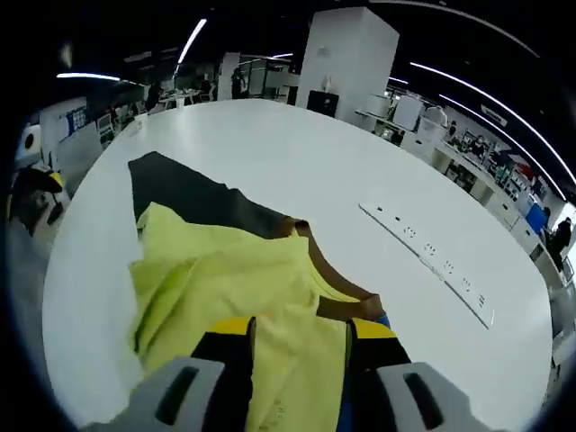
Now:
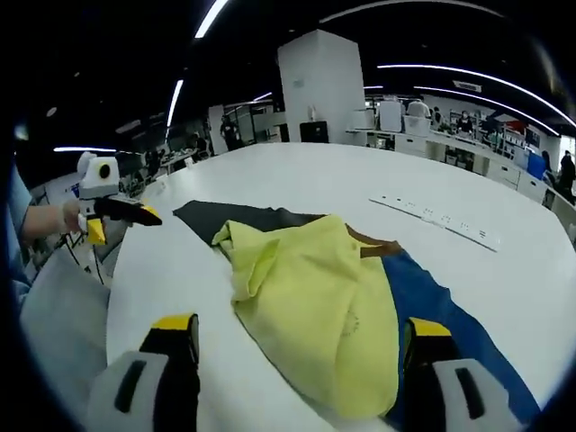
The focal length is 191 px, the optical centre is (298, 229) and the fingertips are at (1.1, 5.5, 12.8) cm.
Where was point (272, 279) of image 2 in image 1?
[177, 321]
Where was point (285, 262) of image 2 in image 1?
[199, 300]
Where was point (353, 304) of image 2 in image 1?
[283, 390]
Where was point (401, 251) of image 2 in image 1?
[381, 315]
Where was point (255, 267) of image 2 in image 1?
[152, 300]
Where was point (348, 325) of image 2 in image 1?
[268, 419]
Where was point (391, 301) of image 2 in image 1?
[338, 398]
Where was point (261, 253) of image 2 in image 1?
[164, 278]
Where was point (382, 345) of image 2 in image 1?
out of view
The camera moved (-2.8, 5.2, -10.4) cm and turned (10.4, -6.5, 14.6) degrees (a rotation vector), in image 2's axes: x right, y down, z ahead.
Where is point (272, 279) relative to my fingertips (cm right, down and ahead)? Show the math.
In image 1: (177, 321)
Lens distortion: too large to triangulate
Estimated depth ≈ 19.3 cm
Right of the camera ≈ -2.7 cm
Down from the camera ≈ 5.3 cm
From the fingertips = (right, down, depth) - fingertips = (-2.7, 5.3, 19.3) - (1.1, 5.5, 12.8) = (-3.8, -0.2, 6.5) cm
Between the fingers? no
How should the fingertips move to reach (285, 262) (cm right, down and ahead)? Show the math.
In image 1: (199, 300)
Lens distortion: too large to triangulate
Estimated depth ≈ 21.7 cm
Right of the camera = (x - centre x) * depth / focal length = (285 - 298) * 21.7 / 191 = -1.5 cm
Down from the camera = (y - centre y) * depth / focal length = (262 - 229) * 21.7 / 191 = 3.7 cm
From the fingertips = (right, down, depth) - fingertips = (-1.5, 3.7, 21.7) - (1.1, 5.5, 12.8) = (-2.6, -1.8, 8.9) cm
Between the fingers? no
